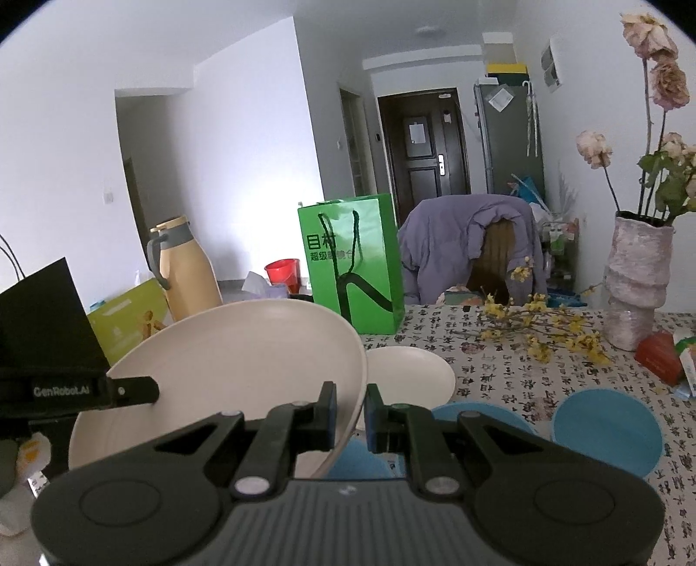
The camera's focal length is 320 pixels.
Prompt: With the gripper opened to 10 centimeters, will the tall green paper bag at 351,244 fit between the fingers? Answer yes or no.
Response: No

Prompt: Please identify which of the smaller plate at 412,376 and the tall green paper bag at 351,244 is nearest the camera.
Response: The smaller plate is nearer.

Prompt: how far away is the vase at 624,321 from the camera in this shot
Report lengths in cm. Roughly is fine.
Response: 44 centimeters or so.

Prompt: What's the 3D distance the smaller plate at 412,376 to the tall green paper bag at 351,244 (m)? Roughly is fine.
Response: It comes to 0.28 meters.

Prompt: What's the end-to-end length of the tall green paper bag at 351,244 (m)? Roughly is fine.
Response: I'd guess 0.28 meters.

